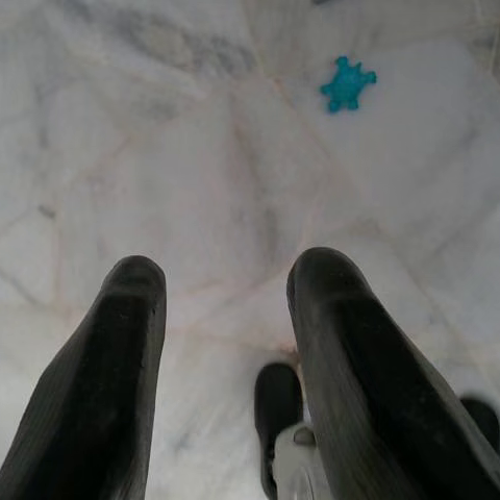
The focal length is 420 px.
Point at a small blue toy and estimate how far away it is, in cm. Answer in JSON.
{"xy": [348, 82], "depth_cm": 67.7}
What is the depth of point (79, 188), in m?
0.699
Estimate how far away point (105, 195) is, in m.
0.693
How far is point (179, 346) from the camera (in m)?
0.650
